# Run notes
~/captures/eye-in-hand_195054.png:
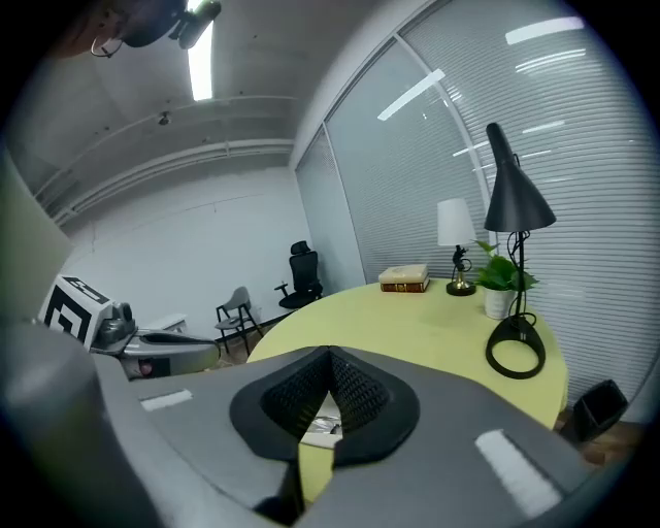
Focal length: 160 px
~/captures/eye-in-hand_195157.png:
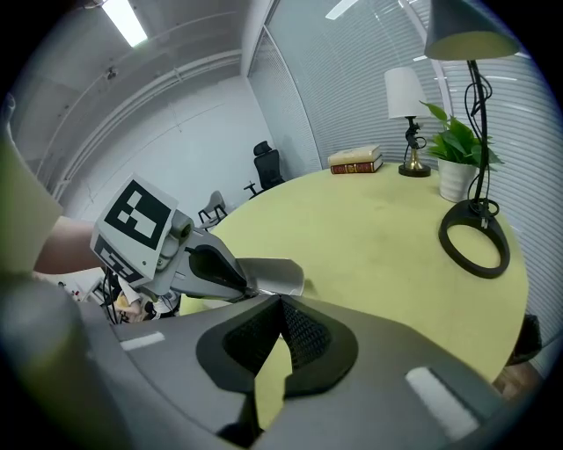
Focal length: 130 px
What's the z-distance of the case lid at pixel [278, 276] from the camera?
0.184 m

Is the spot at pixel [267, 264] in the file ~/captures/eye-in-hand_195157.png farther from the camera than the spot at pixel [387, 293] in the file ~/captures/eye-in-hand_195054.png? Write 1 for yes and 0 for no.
0

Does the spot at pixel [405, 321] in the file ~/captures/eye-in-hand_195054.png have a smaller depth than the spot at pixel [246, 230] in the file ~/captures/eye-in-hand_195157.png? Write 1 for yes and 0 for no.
0

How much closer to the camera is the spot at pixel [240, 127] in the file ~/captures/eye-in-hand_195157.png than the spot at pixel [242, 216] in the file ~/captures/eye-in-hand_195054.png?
0.291 m

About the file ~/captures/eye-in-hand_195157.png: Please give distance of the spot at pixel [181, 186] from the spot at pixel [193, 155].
0.584 m

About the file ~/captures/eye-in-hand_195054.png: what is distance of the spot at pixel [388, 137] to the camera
0.857 m

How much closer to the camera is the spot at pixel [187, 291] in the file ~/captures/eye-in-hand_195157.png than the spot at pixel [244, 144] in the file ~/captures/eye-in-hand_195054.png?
1.556 m

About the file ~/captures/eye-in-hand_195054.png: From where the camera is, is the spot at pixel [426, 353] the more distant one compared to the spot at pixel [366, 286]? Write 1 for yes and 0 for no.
0

